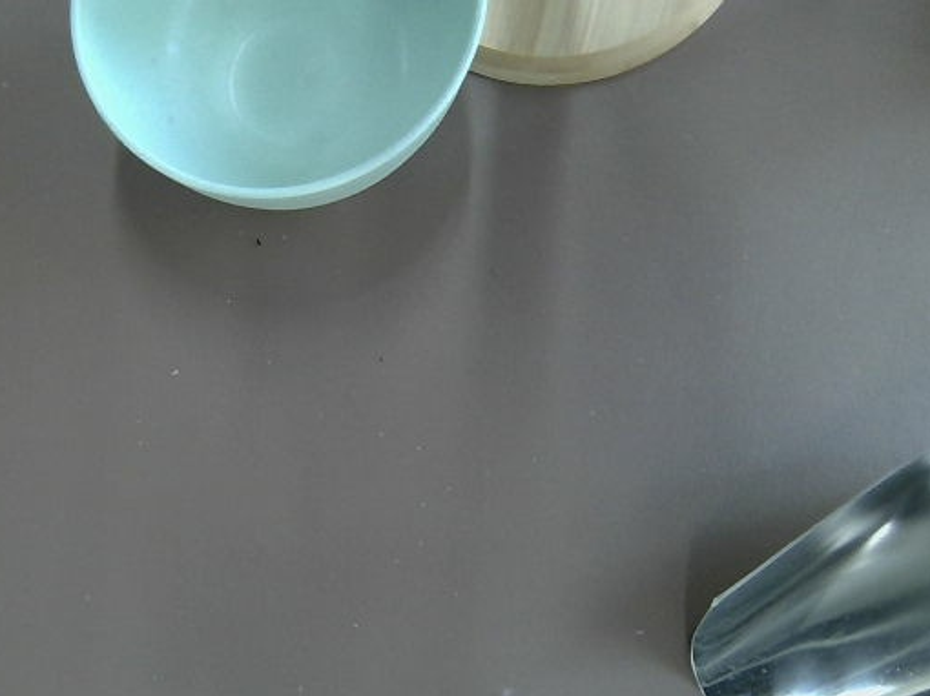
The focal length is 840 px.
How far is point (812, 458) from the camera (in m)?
0.29
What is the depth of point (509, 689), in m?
0.30
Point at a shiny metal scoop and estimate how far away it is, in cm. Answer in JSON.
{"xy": [839, 675], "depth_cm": 27.0}
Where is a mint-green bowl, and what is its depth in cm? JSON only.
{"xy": [274, 92], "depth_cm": 31.8}
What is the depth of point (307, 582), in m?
0.31
